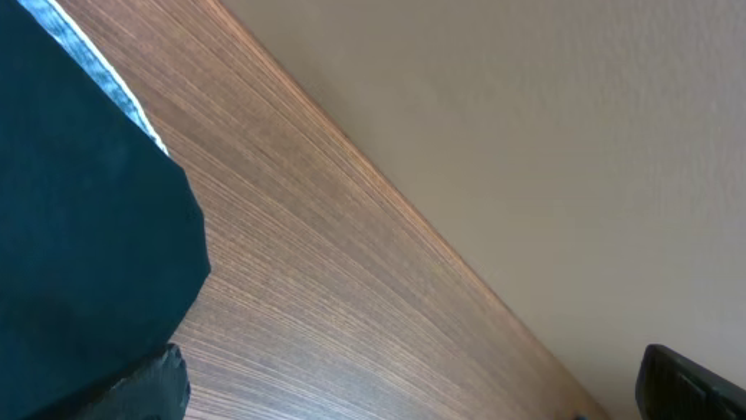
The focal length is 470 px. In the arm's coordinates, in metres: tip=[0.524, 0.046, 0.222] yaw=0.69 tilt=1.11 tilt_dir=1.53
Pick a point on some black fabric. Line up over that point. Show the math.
Black fabric: pixel (81, 252)
Where the gripper would land: (97, 347)
Offset right in the picture ≈ -0.013 m
Offset up in the picture ≈ 0.036 m
Picture right, in the arm's axes = (cos(yaw), sin(yaw)) = (cos(0.69), sin(0.69)) = (0.771, 0.637)
Picture up, in the arm's axes = (-sin(yaw), cos(yaw)) = (-0.637, 0.771)
Move = offset right × picture right + offset up × picture up = -0.013 × (0.771, 0.637) + 0.036 × (-0.637, 0.771) = (-0.033, 0.019) m
Goal = tip + move = (0.524, 0.046) + (-0.033, 0.019) = (0.491, 0.065) m
Length of the move = √((-0.033)² + 0.019²) = 0.038 m
Lined up already (within 0.02 m)? 0.038 ≥ 0.02, so no
